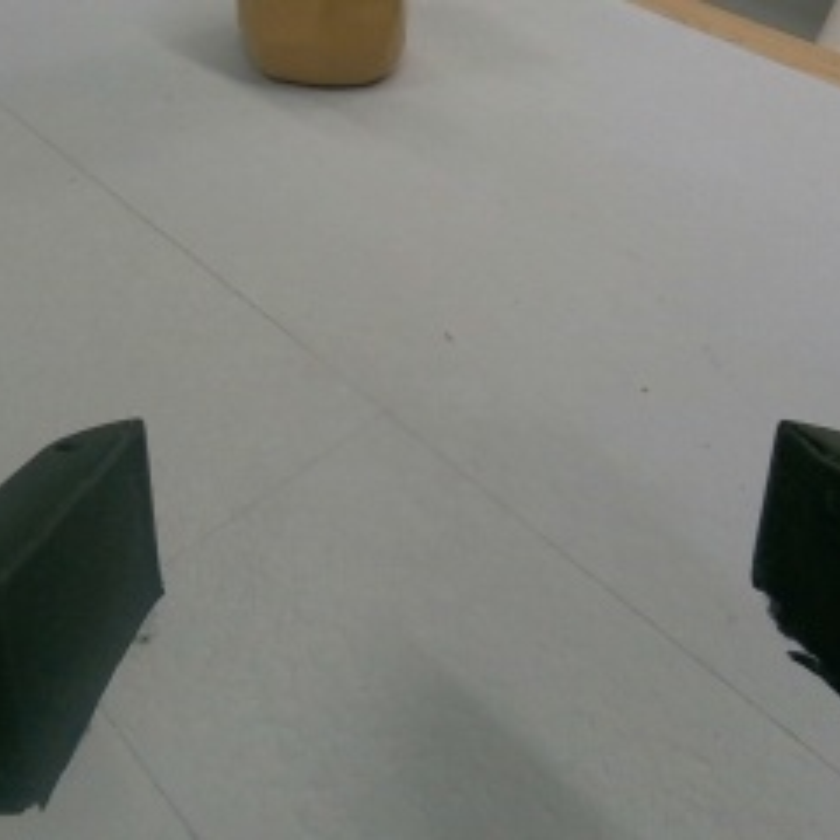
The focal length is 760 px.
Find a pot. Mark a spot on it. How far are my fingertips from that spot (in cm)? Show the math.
Where the fingertips would meet: pixel (447, 463), depth ≈ 11.2 cm
Pot: pixel (323, 47), depth ≈ 29.6 cm
Forward = object depth − fingertip depth = 29.6 − 11.2 = 18.4 cm
Right of the fingertips ≈ -3.4 cm
Down from the fingertips ≈ -15.2 cm
Total distance = √(forward² + right² + down²) = √(18.4² + (-3.4)² + (-15.2)²) = 24.1 cm
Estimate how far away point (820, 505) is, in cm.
8.6
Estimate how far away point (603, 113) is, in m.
0.316
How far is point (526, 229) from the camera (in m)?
0.256
